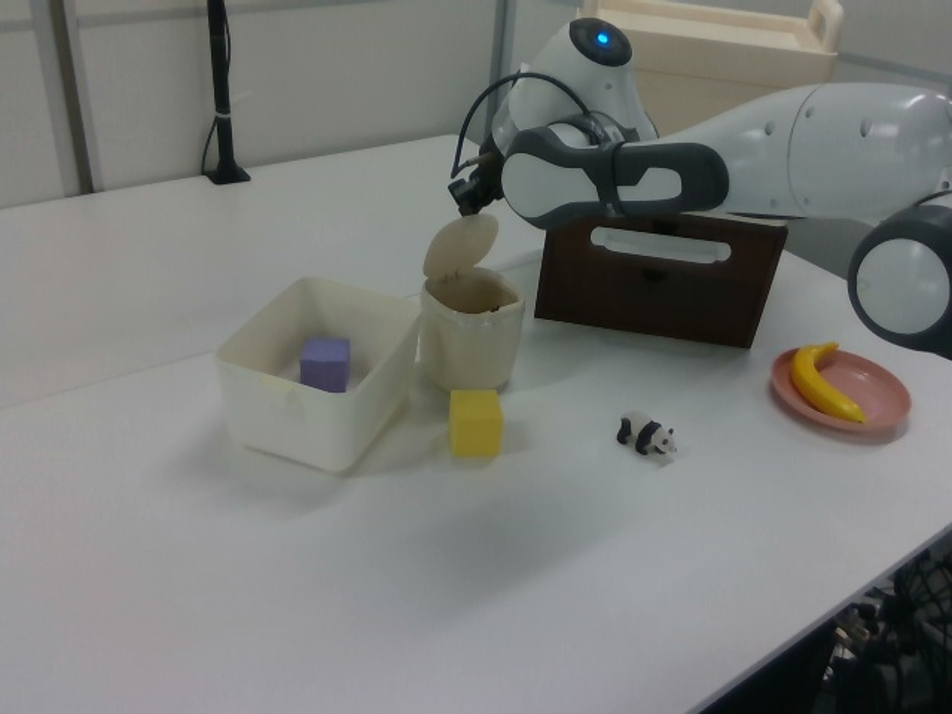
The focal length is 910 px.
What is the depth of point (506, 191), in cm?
91.2
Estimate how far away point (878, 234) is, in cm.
64.0
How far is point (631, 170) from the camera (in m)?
0.81
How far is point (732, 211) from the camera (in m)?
0.79
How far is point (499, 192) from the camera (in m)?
1.15
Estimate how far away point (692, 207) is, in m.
0.79
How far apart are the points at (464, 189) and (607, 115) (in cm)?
24.2
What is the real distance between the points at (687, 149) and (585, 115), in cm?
19.1
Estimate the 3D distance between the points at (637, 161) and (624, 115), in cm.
13.7
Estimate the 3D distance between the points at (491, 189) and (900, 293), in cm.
59.1
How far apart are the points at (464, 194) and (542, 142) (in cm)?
26.2
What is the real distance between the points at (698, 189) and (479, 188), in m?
0.39
